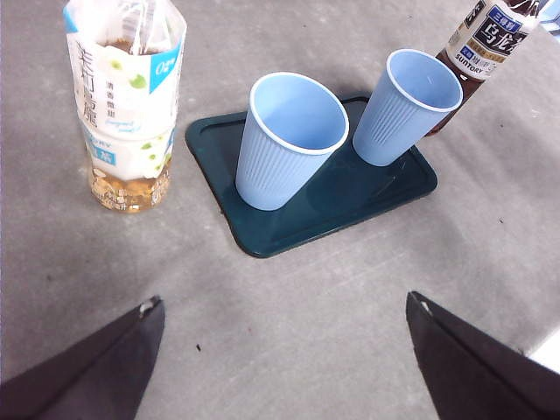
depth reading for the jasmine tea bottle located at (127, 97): 23.0 cm
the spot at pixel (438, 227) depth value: 45.6 cm
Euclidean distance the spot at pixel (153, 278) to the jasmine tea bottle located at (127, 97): 15.3 cm
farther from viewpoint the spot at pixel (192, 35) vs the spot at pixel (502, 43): the spot at pixel (192, 35)
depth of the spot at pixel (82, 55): 21.2 cm
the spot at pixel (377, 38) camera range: 61.4 cm
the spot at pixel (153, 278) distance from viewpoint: 32.3 cm
